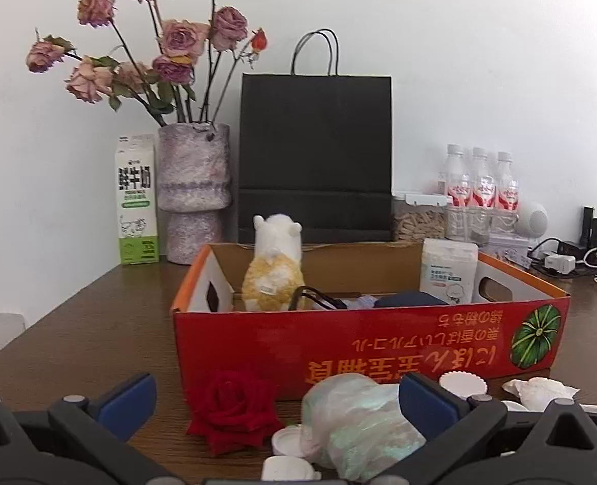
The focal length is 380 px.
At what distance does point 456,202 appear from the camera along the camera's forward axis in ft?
2.222

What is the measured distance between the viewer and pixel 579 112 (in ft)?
2.330

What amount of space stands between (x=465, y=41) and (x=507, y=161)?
27.2cm

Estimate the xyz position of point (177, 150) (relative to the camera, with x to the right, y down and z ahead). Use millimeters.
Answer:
(-193, -152, 586)

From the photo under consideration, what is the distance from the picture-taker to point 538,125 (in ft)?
2.346

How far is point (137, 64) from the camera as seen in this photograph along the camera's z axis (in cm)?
57.2

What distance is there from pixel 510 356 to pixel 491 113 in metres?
0.620

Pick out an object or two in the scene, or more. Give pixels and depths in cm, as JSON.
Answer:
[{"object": "plush toy", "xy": [277, 271], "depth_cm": 32.5}, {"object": "milk carton", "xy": [136, 207], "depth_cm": 62.4}, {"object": "black paper bag", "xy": [315, 159], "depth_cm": 61.0}, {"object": "crumpled plastic bag", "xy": [358, 425], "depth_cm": 16.0}]

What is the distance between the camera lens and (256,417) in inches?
7.89

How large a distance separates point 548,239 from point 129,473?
34.41 inches

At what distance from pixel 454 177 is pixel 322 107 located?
289mm

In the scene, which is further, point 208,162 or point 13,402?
point 208,162

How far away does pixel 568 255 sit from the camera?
0.709m

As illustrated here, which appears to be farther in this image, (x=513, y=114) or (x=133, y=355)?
(x=513, y=114)

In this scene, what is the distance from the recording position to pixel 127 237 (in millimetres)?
627

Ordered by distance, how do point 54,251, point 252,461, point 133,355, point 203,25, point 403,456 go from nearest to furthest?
1. point 403,456
2. point 252,461
3. point 133,355
4. point 203,25
5. point 54,251

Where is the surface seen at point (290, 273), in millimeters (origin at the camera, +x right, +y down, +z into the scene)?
(-7, 27, 330)

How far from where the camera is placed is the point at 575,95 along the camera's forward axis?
70.2 centimetres
